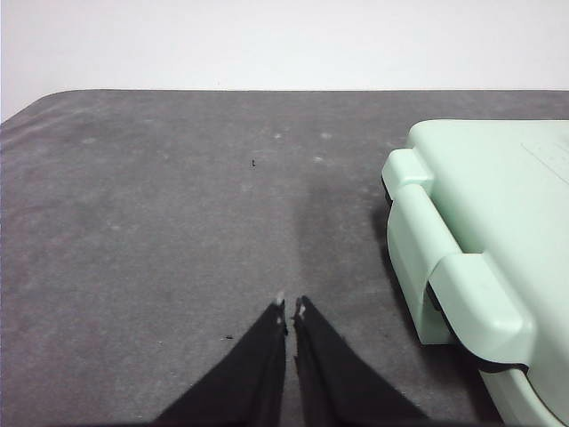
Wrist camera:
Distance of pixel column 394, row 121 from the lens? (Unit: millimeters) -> roughly 572 mm
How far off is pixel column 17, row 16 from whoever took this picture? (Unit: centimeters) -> roughly 60.9 cm
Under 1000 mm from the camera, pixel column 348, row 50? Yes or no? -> yes
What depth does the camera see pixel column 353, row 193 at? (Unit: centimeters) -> roughly 40.3 cm
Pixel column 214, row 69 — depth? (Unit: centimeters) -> roughly 66.9 cm
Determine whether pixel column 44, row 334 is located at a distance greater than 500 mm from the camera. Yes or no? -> no
